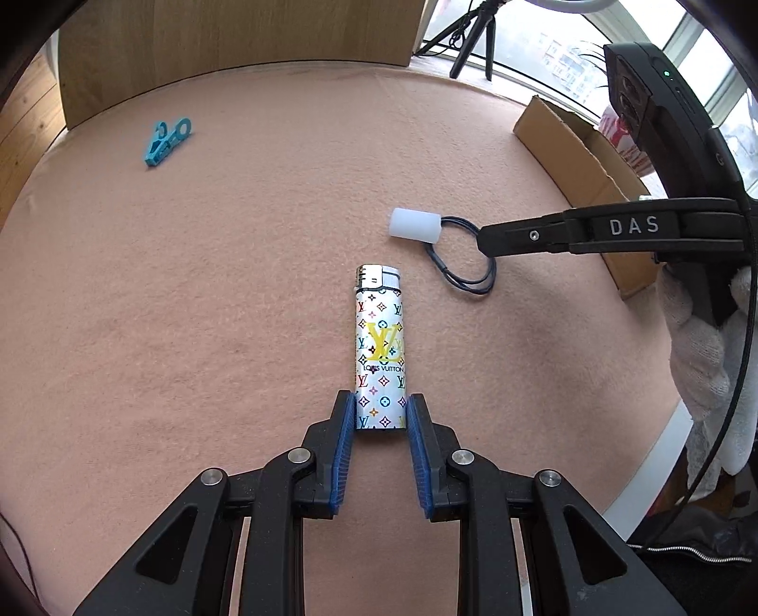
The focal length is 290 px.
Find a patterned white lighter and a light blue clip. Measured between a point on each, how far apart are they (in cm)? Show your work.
Patterned white lighter: pixel (380, 349), depth ≈ 12.8 cm
Light blue clip: pixel (164, 142), depth ≈ 15.7 cm
Gap in the image plane ≈ 24.3 cm
Depth gap = 15.7 − 12.8 = 2.9 cm
Straight-line distance = √(gap in the image plane² + depth gap²) = √(24.3² + 2.9²) = 24.5 cm
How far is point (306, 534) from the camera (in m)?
0.109
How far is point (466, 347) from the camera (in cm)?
16.4
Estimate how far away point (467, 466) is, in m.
0.074
